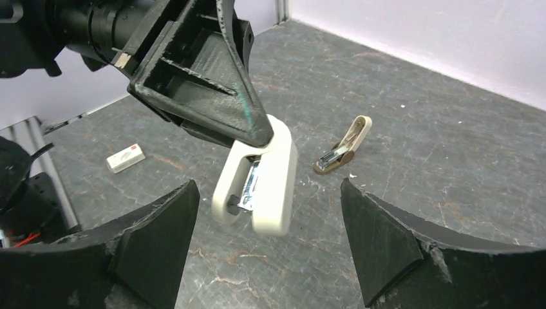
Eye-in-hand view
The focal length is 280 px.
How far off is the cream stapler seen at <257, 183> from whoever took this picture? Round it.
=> 15 cm
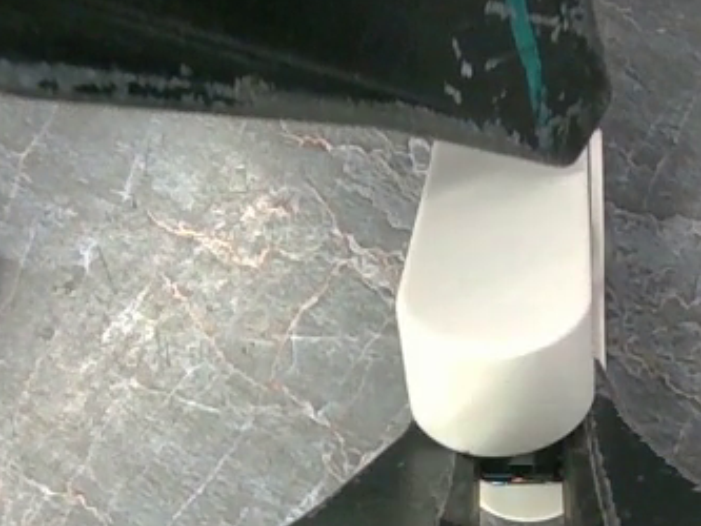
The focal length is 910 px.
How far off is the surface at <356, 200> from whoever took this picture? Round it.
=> 17 cm
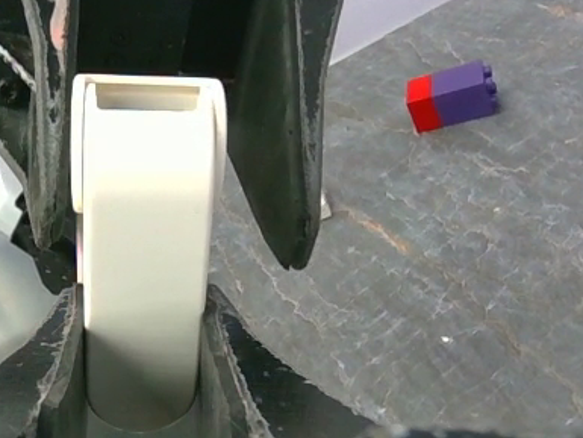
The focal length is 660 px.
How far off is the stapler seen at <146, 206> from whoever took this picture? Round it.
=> 11 cm
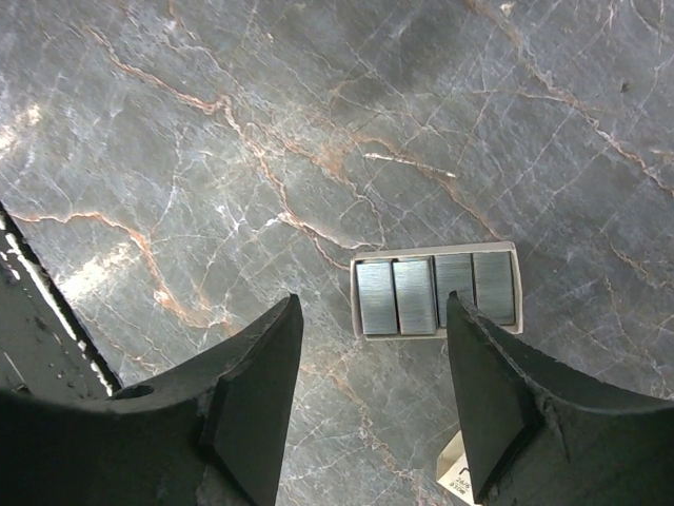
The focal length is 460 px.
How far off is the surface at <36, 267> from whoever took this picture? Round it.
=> 21 cm
